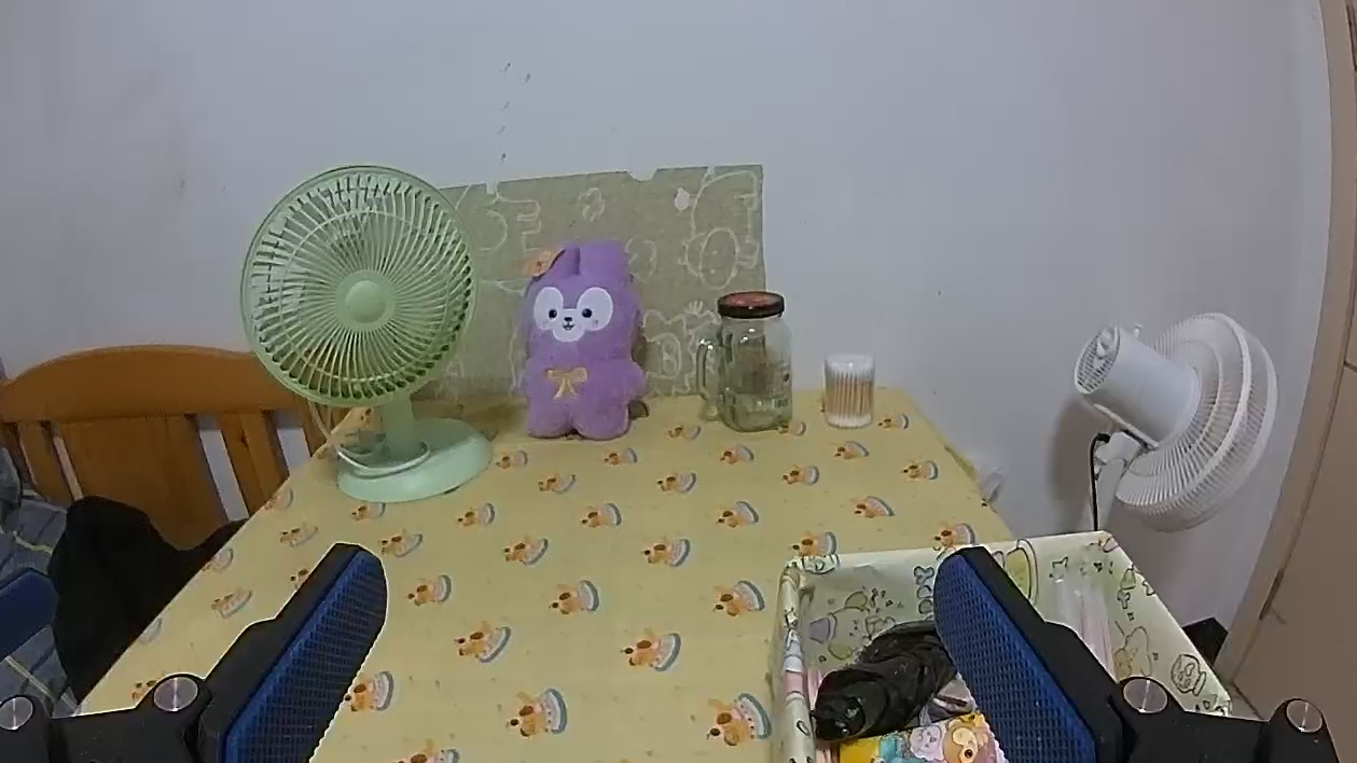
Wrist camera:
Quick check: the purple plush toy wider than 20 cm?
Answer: No
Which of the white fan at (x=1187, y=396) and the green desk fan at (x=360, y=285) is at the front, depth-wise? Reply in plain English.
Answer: Comparing how far the white fan at (x=1187, y=396) and the green desk fan at (x=360, y=285) are from the camera, the nearer is the green desk fan.
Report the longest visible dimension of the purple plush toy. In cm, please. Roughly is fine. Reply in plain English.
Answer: Judging from the image, the purple plush toy is about 22 cm long.
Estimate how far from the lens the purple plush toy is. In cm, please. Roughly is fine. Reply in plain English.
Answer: The purple plush toy lies at roughly 71 cm from the camera.
